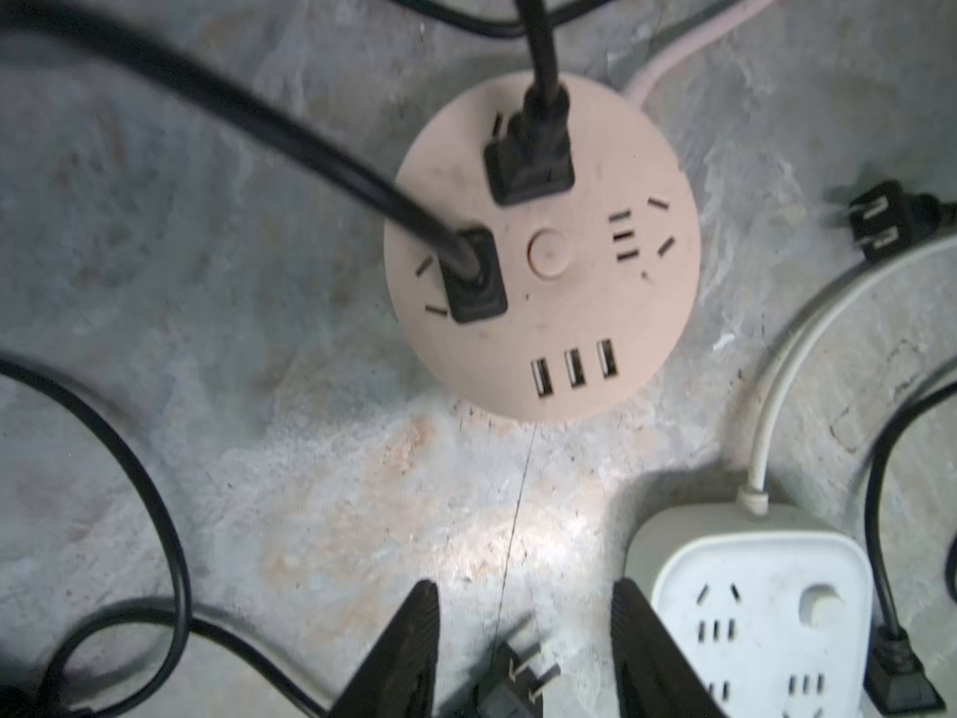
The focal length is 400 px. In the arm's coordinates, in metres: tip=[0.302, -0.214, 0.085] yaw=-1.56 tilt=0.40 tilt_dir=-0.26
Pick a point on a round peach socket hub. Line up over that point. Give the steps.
Round peach socket hub: at (585, 312)
Where the gripper would land: (503, 475)
Offset right in the image ~ 0.028 m
Offset up in the image ~ 0.065 m
Image right, in the arm's axes = (cos(yaw), sin(yaw)) = (cos(-1.56), sin(-1.56)) = (0.011, -1.000)
Image up, in the arm's axes = (-sin(yaw), cos(yaw)) = (1.000, 0.011)
Move = offset right * image right + offset up * image up = 0.028 * (0.011, -1.000) + 0.065 * (1.000, 0.011) = (0.065, -0.027) m
New position = tip + move = (0.302, -0.214) + (0.065, -0.027) = (0.367, -0.241) m
Length of the move = sqrt(0.065**2 + (-0.027)**2) = 0.070 m
Already lined up (within 0.02 m)? 0.070 >= 0.02, so no
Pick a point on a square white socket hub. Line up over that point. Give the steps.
Square white socket hub: at (758, 578)
Where the gripper would land: (503, 475)
Offset right in the image ~ 0.098 m
Offset up in the image ~ -0.032 m
Image right, in the arm's axes = (cos(yaw), sin(yaw)) = (cos(-1.56), sin(-1.56)) = (0.011, -1.000)
Image up, in the arm's axes = (-sin(yaw), cos(yaw)) = (1.000, 0.011)
Move = offset right * image right + offset up * image up = 0.098 * (0.011, -1.000) + (-0.032) * (1.000, 0.011) = (-0.031, -0.098) m
New position = tip + move = (0.302, -0.214) + (-0.031, -0.098) = (0.271, -0.312) m
Length of the move = sqrt((-0.031)**2 + (-0.098)**2) = 0.103 m
Already lined up (within 0.02 m)? 0.103 >= 0.02, so no
